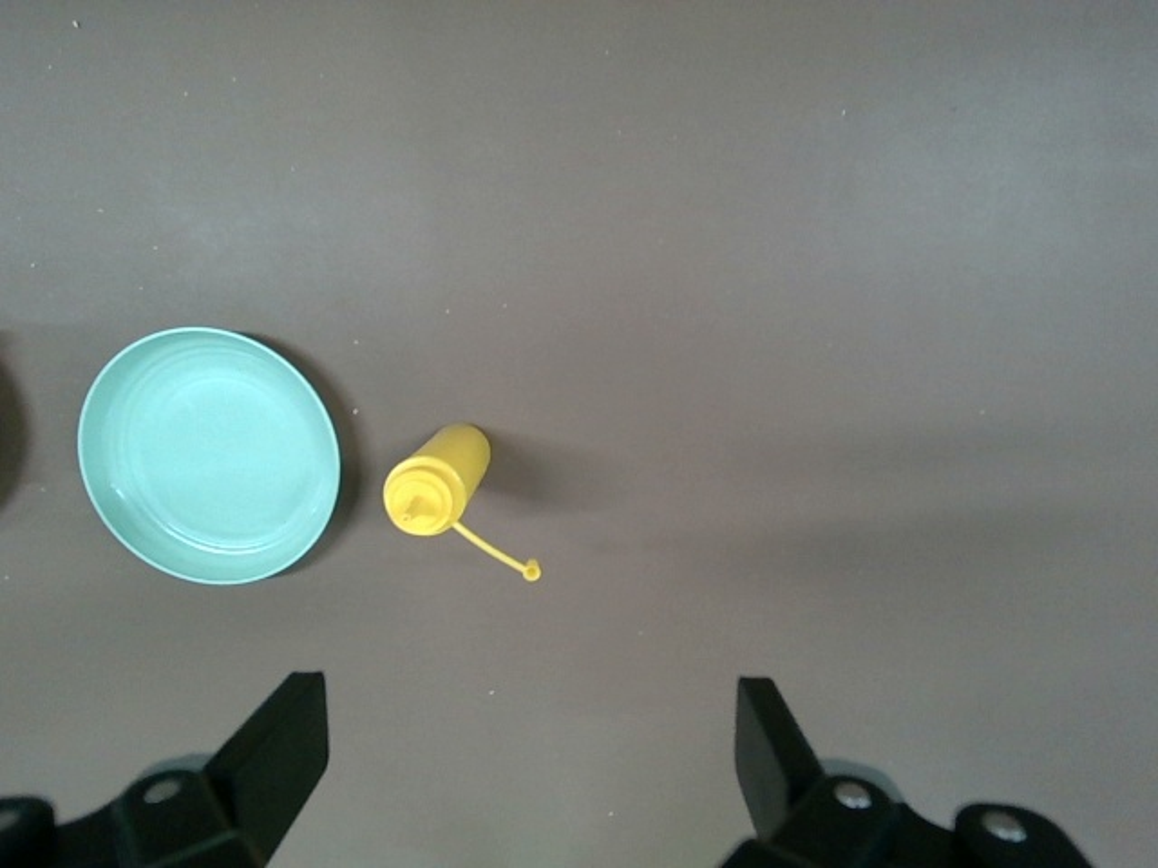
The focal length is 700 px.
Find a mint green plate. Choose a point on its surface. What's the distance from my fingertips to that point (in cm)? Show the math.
Where the fingertips would meet: pixel (537, 691), depth ≈ 16.4 cm
Mint green plate: pixel (207, 443), depth ≈ 54.0 cm
Ahead = object depth - fingertip depth = 54.0 - 16.4 = 37.6 cm
Right of the fingertips ≈ -28.1 cm
Down from the fingertips ≈ -5.4 cm
Total distance = √(ahead² + right² + down²) = √(37.6² + (-28.1)² + (-5.4)²) = 47.2 cm
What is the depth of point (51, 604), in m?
0.576
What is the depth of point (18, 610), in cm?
57.8
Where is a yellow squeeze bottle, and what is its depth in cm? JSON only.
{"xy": [427, 489], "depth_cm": 39.4}
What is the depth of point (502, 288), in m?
0.518
